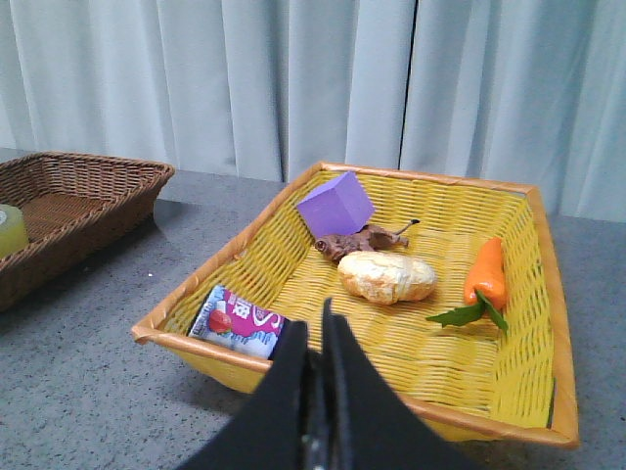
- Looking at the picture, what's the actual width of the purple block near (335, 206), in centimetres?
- ~7.9 centimetres
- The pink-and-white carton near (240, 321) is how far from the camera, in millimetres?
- ~356 millimetres
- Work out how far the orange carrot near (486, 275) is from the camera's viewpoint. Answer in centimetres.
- ~45.9 centimetres
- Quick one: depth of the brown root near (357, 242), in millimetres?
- ~535 millimetres
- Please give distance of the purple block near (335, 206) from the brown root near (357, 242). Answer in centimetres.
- ~4.8 centimetres
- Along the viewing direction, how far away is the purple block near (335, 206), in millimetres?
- ~541 millimetres
